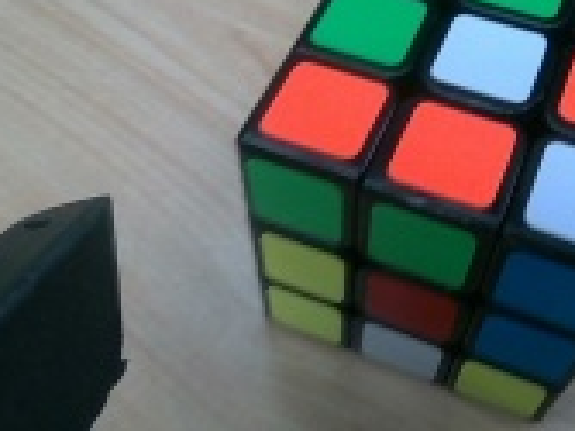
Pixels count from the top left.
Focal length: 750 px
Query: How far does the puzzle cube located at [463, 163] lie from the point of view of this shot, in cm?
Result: 9.7cm.
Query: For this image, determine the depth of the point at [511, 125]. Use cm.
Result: 10.0cm.
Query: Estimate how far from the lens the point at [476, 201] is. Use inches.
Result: 3.7in.
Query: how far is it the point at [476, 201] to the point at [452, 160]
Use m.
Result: 0.007m.
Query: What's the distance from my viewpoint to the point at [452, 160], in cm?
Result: 9.8cm.
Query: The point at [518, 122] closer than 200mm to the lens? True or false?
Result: True.
